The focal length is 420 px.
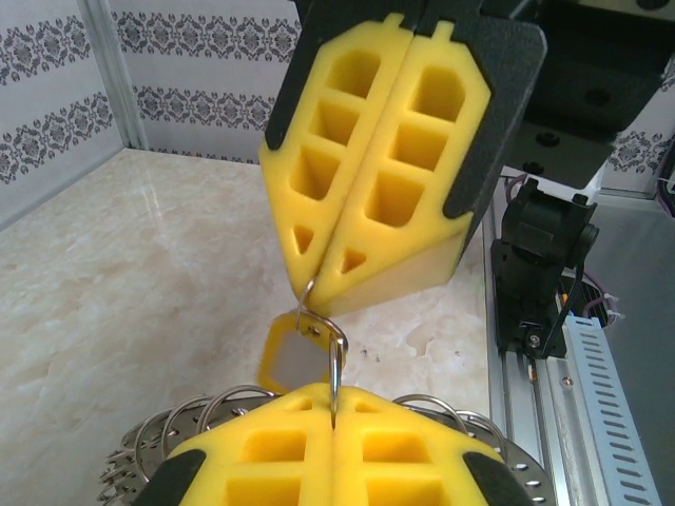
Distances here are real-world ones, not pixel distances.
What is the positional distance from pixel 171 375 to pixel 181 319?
77 millimetres

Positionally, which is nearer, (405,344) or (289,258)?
(289,258)

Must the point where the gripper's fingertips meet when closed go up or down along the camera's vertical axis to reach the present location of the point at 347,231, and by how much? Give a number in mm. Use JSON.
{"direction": "up", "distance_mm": 40}

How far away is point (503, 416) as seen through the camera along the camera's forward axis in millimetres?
389

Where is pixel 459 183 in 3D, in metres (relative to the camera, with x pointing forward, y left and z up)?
(0.082, -0.025, 0.014)

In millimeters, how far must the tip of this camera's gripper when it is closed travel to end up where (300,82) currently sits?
74

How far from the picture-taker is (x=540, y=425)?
0.383m

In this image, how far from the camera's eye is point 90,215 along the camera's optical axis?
655mm

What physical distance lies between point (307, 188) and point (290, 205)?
0.010m

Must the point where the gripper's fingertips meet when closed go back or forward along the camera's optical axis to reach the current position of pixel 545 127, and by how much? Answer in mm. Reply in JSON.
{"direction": "forward", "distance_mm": 23}

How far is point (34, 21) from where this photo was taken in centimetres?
66.6

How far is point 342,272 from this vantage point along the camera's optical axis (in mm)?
90

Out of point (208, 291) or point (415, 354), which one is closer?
point (415, 354)

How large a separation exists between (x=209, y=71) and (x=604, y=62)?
2.636ft

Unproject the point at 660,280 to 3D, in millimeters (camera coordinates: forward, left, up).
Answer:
(535, -431, -32)

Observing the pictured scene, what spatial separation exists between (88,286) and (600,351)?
61.1 centimetres

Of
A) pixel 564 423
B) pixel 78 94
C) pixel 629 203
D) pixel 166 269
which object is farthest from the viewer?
pixel 78 94

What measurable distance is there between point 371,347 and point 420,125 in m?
0.390

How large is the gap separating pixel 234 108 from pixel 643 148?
2.361 feet

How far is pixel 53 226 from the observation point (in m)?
0.631

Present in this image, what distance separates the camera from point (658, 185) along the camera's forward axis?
674mm

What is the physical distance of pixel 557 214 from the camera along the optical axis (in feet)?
1.337

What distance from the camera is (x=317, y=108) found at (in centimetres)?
9.3

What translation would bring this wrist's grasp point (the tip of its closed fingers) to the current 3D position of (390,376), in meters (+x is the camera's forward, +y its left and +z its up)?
(0.329, -0.061, -0.088)

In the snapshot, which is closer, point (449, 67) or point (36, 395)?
point (449, 67)

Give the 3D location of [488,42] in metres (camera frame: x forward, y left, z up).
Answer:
(0.081, -0.031, 0.042)

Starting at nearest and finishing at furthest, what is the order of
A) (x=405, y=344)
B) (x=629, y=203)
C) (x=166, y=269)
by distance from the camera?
(x=405, y=344) < (x=166, y=269) < (x=629, y=203)
